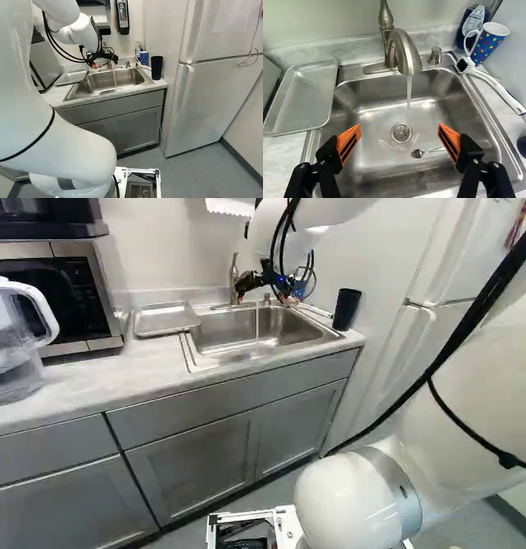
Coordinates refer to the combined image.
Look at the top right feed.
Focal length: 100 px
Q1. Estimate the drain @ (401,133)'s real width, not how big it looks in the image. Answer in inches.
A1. 4.4 inches.

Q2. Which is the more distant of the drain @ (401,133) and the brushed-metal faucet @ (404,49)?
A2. The drain.

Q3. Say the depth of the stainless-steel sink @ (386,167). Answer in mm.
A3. 445 millimeters.

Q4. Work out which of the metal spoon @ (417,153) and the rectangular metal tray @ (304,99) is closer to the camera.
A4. The rectangular metal tray.

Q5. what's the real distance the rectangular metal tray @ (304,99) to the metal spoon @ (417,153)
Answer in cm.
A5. 53.0 centimeters.

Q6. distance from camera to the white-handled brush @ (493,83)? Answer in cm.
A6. 36.4 centimeters.

